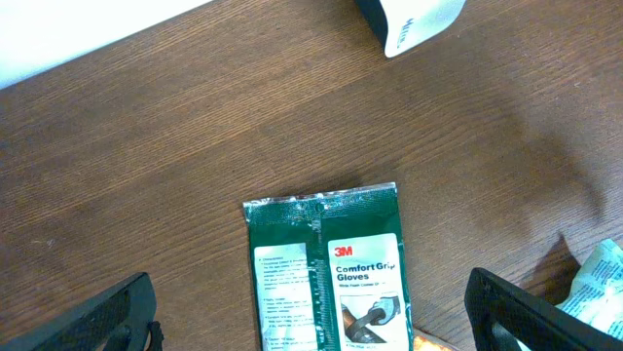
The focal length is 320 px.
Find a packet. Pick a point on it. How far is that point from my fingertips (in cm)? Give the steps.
Where the fingertips would meet: at (309, 288), depth ≈ 9.5 cm
Packet: at (325, 235), depth ≈ 28.4 cm
Ahead = object depth − fingertip depth = 28.4 − 9.5 = 18.9 cm
Right of the fingertips ≈ 1.3 cm
Down from the fingertips ≈ 1.9 cm
Total distance = √(ahead² + right² + down²) = √(18.9² + 1.3² + 1.9²) = 19.0 cm
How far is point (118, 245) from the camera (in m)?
0.304
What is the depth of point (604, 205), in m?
0.309
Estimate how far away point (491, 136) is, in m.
0.319
